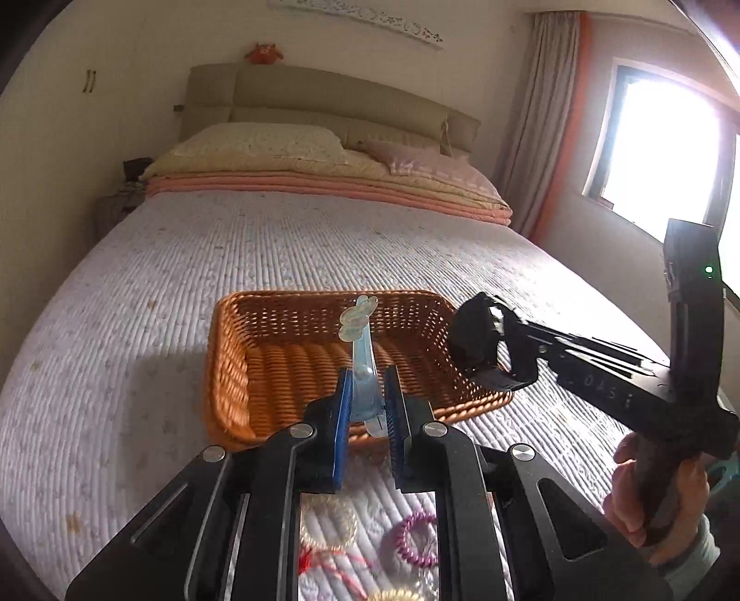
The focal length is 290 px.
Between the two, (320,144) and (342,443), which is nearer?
(342,443)

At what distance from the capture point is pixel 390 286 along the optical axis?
0.512 meters

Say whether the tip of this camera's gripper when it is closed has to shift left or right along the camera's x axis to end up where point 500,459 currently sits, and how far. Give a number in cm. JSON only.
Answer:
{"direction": "right", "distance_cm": 3.8}

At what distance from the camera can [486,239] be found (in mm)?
1035

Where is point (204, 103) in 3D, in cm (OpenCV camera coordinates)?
(-87.9, -107.1, 102.7)

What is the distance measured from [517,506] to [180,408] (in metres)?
0.281

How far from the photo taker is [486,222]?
1.351 metres

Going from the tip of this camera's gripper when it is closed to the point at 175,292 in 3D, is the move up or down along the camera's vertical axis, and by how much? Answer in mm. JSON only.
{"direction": "up", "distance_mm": 55}

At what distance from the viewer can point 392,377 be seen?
112mm

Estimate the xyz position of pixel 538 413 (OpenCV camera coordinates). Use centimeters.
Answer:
(22.5, 14.4, 31.5)

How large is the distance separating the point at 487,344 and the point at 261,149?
3.486ft

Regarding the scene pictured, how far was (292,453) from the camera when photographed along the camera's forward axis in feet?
0.223

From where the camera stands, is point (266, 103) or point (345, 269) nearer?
point (345, 269)

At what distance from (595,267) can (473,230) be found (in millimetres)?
1056

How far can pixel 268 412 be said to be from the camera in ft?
0.777

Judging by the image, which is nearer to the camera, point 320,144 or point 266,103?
point 320,144

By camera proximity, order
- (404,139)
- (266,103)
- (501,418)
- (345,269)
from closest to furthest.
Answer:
(501,418) → (345,269) → (266,103) → (404,139)

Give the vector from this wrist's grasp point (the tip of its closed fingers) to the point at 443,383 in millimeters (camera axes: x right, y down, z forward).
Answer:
(87, 57, 192)

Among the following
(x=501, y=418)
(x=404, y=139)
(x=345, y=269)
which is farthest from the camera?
(x=404, y=139)

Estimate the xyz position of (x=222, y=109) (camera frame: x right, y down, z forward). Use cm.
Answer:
(-77.6, -103.2, 108.3)

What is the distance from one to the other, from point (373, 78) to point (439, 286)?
1.585 m

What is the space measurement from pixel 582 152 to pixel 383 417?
7.192 ft

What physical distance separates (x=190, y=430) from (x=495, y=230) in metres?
1.368

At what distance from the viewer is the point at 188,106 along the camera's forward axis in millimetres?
1010

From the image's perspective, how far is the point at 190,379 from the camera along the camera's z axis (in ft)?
0.815

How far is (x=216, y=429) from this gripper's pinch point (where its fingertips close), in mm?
119

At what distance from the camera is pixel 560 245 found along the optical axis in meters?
1.631
